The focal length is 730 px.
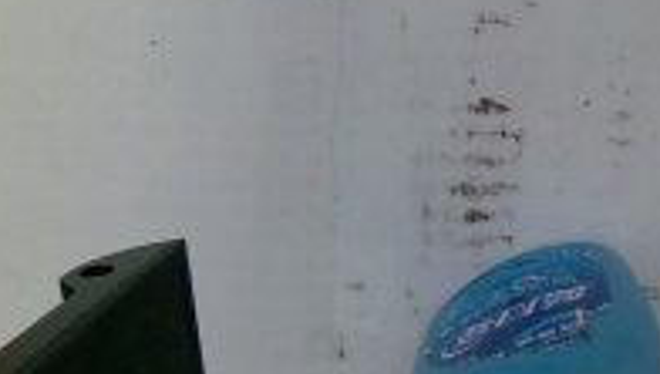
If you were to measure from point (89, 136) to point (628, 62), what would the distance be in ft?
0.75

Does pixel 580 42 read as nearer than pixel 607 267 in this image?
No

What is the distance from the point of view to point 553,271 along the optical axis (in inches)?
9.96

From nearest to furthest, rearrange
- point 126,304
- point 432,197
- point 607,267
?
1. point 126,304
2. point 607,267
3. point 432,197

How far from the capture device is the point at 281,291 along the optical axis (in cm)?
32.8

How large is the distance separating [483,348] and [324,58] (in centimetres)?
14.8

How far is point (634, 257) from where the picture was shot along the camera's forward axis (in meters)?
0.29

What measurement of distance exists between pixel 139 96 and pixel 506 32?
0.512 feet

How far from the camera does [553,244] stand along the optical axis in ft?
0.95

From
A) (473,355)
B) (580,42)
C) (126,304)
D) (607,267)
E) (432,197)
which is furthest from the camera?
(432,197)

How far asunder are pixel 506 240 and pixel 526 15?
92mm

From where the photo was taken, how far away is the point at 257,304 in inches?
13.07

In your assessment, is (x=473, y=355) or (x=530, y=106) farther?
(x=530, y=106)

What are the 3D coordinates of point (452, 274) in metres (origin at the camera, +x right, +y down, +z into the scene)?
(0.052, 0.037, 0.307)

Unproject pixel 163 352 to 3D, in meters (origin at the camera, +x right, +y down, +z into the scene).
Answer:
(-0.020, 0.021, 0.095)

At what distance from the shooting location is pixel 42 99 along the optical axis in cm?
34.6

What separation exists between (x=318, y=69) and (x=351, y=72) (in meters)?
0.01

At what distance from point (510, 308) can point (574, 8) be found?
0.414 feet

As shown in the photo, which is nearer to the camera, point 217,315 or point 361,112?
point 361,112

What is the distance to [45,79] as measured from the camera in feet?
1.13

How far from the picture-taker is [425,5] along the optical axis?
297 mm

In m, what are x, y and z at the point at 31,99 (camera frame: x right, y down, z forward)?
(-0.123, -0.036, 0.347)

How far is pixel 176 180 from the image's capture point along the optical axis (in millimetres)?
334
